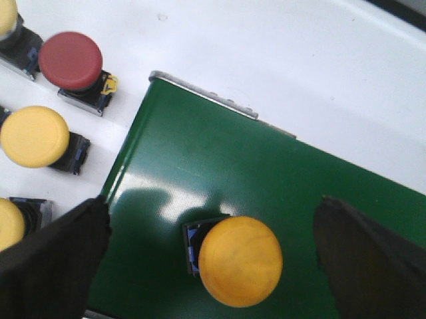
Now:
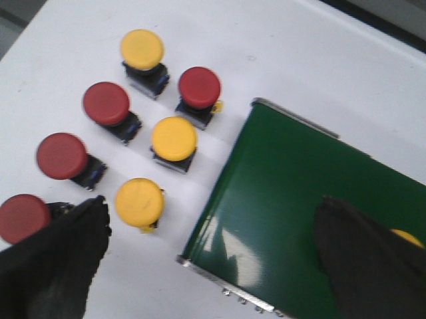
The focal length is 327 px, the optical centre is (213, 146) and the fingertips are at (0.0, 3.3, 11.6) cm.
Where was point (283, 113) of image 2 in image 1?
[187, 90]
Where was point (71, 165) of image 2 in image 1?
out of view
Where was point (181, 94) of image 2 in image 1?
[43, 72]
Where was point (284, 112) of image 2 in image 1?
[188, 88]
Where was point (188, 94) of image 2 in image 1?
[54, 71]
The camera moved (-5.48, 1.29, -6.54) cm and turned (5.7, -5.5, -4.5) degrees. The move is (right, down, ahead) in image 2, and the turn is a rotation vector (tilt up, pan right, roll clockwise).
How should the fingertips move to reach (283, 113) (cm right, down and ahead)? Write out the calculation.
In image 1: (187, 90)
Lens distortion: small
Without the rotation = (187, 90) rotated by (-5.7, 5.5, 4.5) degrees = (222, 123)
Parallax in x = 222 - 283 = -61 px
Pixels from centre = 222 - 213 = 9 px
Depth = (focal length * move right - pixels from centre * move ahead) / parallax = (327 * (-5.48) - 9 * (-6.54)) / (-61) = (-1791.96 - (-58.86)) / (-61) = -1733.1 / (-61) = 28.4 cm
Right of the camera = (x - centre x) * depth / focal length = (283 - 213) * 28.4 / 327 = 6.1 cm
Down from the camera = (y - centre y) * depth / focal length = (113 - 146) * 28.4 / 327 = -2.9 cm
From the fingertips = (right, down, depth) - fingertips = (6.1, -2.9, 28.4) - (0.0, 3.3, 11.6) = (6.1, -6.2, 16.8) cm
Between the fingers? no
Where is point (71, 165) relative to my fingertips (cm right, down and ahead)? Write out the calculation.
In image 1: out of view, so can't triangulate
Depth ~ 25.7 cm
Right of the camera = (x - centre x) * depth / focal length = (71 - 213) * 25.7 / 327 = -11.2 cm
Down from the camera = (y - centre y) * depth / focal length = (165 - 146) * 25.7 / 327 = 1.5 cm
From the fingertips = (right, down, depth) - fingertips = (-11.2, 1.5, 25.7) - (0.0, 3.3, 11.6) = (-11.2, -1.8, 14.1) cm
Between the fingers? no
